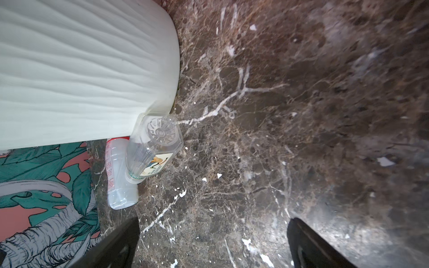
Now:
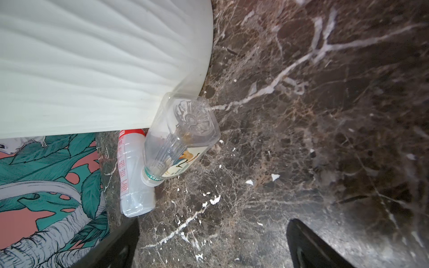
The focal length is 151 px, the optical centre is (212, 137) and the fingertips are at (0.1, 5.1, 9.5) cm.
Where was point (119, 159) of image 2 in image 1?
[106, 161]
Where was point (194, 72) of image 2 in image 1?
[164, 95]
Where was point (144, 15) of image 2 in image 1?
[121, 63]
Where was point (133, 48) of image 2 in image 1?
[112, 85]
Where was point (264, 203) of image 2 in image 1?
[213, 195]
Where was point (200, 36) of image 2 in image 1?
[168, 69]
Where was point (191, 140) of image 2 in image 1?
[158, 149]
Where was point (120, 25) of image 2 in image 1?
[103, 72]
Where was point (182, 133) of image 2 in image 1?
[151, 143]
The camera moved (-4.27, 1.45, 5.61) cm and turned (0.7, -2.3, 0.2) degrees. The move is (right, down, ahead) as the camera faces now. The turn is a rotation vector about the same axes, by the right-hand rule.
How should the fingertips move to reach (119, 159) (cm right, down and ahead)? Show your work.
Same point in image 1: (106, 161)
Lens distortion: small
Without the rotation = (106, 161) rotated by (-0.7, 2.3, -0.2) degrees = (115, 163)
Parallax in x = 115 − 119 = -4 px, too small to triangulate
Depth by eye ≈ 26.5 cm
Right of the camera ≈ -16.4 cm
Down from the camera ≈ 3.6 cm
From the fingertips = (right, down, depth) − fingertips = (-16.4, 3.6, 26.5) − (0.1, 5.1, 9.5) = (-16.5, -1.5, 17.0) cm
Would the fingertips close on that exact spot? no
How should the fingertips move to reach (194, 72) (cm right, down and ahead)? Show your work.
Same point in image 1: (164, 95)
Lens distortion: small
Without the rotation = (164, 95) rotated by (-0.7, 2.3, -0.2) degrees = (171, 98)
Parallax in y = 98 − 72 = 26 px
Pixels from centre = 98 − 137 = -39 px
Depth = (focal length × move down − pixels from centre × move ahead) / parallax = (151 × 1.45 − (-39) × 5.61) / 26 = (218.95 − (-218.79)) / 26 = 437.74 / 26 = 16.8 cm
Right of the camera ≈ -2.0 cm
Down from the camera ≈ -6.8 cm
From the fingertips = (right, down, depth) − fingertips = (-2.0, -6.8, 16.8) − (0.1, 5.1, 9.5) = (-2.1, -11.9, 7.3) cm
Would the fingertips close on that exact spot? no
